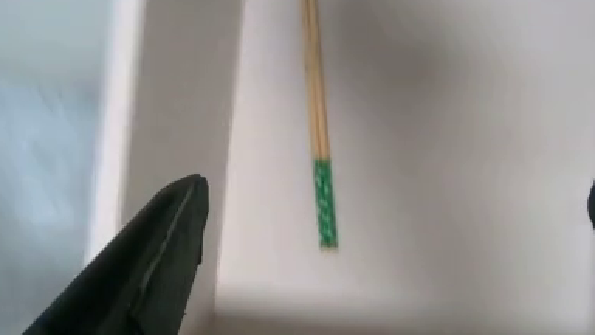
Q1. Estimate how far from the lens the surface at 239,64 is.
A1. Roughly 0.44 metres.

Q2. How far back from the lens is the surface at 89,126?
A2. The surface at 89,126 sits about 0.91 metres away.

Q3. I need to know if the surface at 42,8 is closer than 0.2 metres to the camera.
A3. No.

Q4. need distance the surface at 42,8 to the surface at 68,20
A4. ~0.03 metres

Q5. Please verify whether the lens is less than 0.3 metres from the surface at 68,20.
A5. No.

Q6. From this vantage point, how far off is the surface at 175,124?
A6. It's 0.36 metres away.

